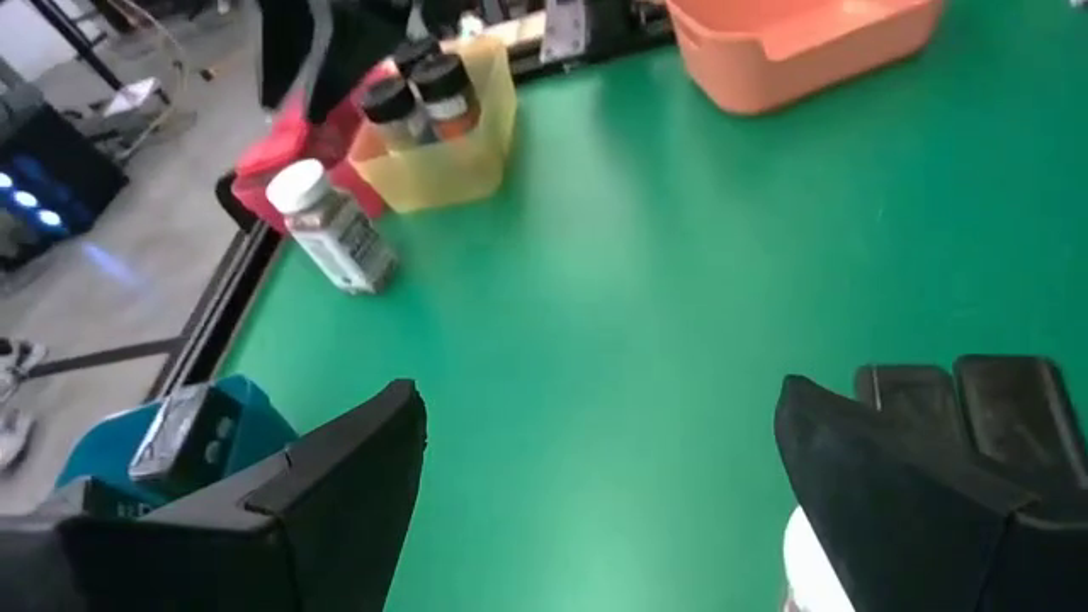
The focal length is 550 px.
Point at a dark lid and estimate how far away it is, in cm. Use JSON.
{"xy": [439, 75], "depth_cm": 44.2}
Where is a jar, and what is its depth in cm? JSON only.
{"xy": [330, 228], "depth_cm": 40.6}
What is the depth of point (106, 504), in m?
0.295
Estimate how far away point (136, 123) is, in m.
3.291
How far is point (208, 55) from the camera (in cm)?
416.3
